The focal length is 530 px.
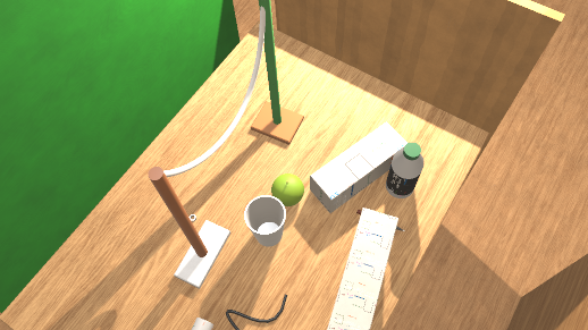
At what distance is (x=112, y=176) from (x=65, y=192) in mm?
139

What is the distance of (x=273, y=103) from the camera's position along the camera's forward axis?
1.05m

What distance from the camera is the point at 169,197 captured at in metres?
0.75

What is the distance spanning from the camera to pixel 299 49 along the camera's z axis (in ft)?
4.05

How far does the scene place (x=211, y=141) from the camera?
3.700 feet

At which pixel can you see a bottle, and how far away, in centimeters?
(404,170), 95.7 centimeters

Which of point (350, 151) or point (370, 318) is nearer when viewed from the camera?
point (370, 318)

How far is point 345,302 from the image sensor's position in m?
0.80

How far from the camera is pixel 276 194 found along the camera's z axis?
101.6 cm

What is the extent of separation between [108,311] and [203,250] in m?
0.21

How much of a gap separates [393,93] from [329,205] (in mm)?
321

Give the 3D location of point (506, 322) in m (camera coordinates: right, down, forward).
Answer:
(0.668, 0.494, 1.676)

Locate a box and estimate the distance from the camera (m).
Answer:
(360, 288), 0.809 m

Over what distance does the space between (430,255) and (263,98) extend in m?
0.92

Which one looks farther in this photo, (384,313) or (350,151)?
(350,151)

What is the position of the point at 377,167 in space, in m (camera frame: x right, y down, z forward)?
(0.161, 0.004, 1.016)

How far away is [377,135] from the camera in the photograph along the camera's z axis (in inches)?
41.06

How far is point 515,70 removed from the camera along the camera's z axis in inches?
41.58
